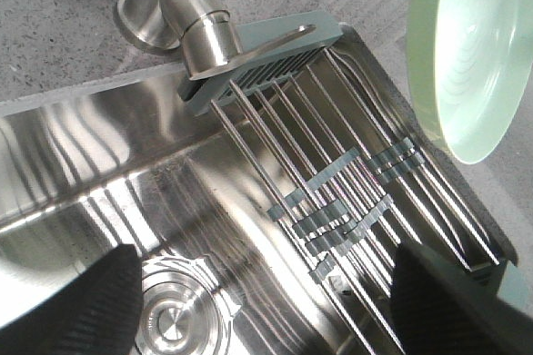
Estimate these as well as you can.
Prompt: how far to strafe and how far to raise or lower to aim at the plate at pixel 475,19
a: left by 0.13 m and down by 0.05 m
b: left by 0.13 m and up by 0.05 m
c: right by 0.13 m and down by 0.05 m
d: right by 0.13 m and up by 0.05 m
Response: d: right by 0.13 m and up by 0.05 m

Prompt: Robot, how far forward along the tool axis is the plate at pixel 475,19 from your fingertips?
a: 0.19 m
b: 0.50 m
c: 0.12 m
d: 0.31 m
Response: a: 0.19 m

